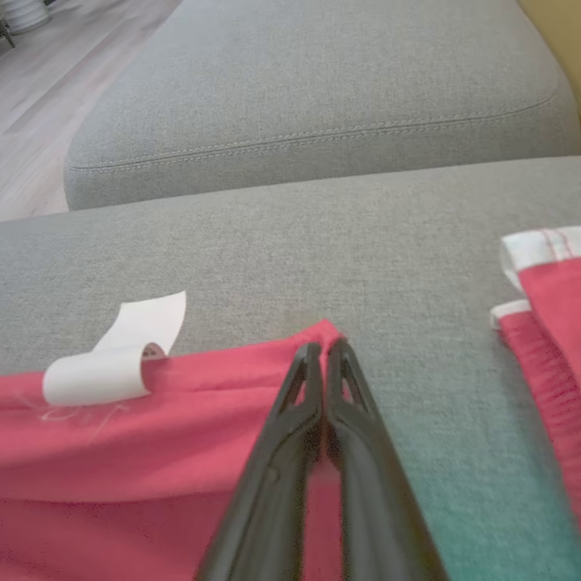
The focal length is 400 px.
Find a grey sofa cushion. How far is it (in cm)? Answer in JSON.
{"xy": [277, 91], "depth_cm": 37.8}
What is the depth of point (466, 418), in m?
0.136
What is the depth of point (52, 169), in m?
1.148
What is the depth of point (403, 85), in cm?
35.2
